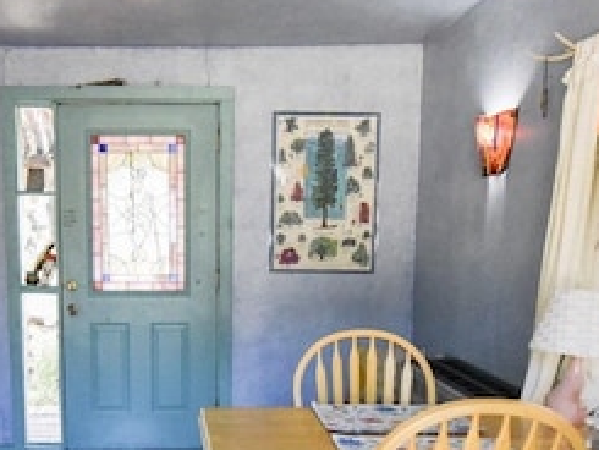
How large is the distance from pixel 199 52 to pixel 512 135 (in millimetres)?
1823

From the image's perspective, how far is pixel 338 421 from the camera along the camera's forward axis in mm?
2102

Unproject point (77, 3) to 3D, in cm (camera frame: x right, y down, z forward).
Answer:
(-102, -98, 320)

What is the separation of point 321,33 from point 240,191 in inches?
36.2

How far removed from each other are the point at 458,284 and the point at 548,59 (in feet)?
3.94

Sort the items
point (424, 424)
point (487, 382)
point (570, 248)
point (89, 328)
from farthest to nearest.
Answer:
point (89, 328)
point (487, 382)
point (570, 248)
point (424, 424)

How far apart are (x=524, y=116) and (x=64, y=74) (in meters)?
2.38

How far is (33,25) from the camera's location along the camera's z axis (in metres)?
3.50

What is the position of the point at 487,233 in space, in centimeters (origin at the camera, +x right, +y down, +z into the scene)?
(79, 6, 324)

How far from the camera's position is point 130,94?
12.9 feet

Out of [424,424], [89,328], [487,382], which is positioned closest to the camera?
[424,424]

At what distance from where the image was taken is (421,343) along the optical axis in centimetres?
400

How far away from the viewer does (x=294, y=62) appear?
163 inches

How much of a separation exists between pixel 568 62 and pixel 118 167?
7.52ft

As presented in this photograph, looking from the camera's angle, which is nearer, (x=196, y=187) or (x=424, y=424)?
(x=424, y=424)

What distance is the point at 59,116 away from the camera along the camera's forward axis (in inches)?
153

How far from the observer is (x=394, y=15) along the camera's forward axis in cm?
364

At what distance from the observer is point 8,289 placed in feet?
12.4

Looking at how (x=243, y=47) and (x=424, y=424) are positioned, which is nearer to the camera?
(x=424, y=424)

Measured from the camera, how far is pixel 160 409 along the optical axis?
395 centimetres

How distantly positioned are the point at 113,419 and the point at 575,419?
2.79 m

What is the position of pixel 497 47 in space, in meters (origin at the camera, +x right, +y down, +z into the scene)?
(0.79, -0.71, 3.27)

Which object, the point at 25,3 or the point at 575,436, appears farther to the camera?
the point at 25,3
